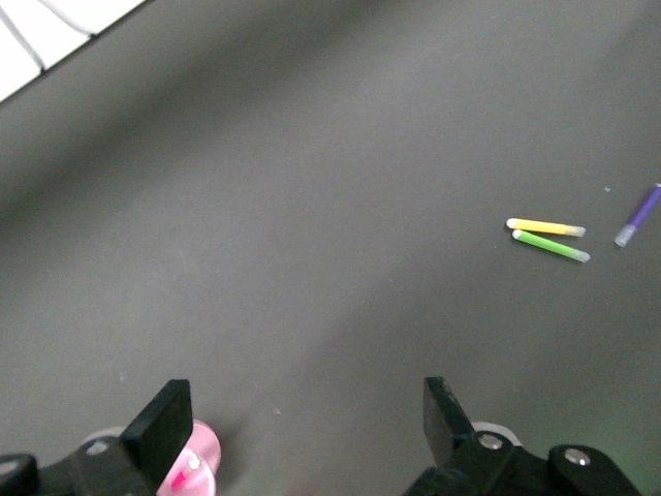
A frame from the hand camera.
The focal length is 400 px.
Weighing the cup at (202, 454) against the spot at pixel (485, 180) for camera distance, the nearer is the cup at (202, 454).
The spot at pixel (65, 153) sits 21 in from the camera.
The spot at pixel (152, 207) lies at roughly 21 in from the camera.
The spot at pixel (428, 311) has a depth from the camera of 23 in.
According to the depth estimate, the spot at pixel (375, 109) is 24 in from the camera.
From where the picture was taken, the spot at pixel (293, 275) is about 22 in away.
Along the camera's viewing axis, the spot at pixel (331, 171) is 23 in out.
